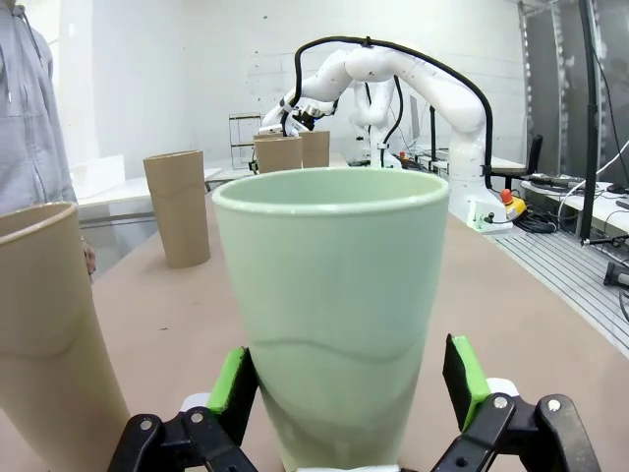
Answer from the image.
What's the distance between the pale mint-green tapered matte cup at pixel x=331, y=316 and pixel x=333, y=447? No need to be exact. Answer: 62 mm
Please determine how far apart pixel x=579, y=76 and pixel x=519, y=34 are. No need to be exact. Answer: 1121 mm
Which one is closer up, the pale mint-green tapered matte cup at pixel x=331, y=316 or pixel x=417, y=368? Answer: The pale mint-green tapered matte cup at pixel x=331, y=316
From this vantage point, how far off is pixel x=333, y=358? No need to be exact. Answer: 97 mm
Guess how far pixel x=519, y=34 is from the lens. No need to be exact. Answer: 3236 mm
Tell me whether pixel x=174, y=185 is closer to the camera than pixel x=477, y=81. Answer: Yes
Which lies at the greater depth: pixel x=333, y=447 or pixel x=579, y=76? Answer: Pixel x=579, y=76
how far away is pixel x=417, y=368 from pixel x=477, y=81
No need to be exact. Answer: 4227 mm
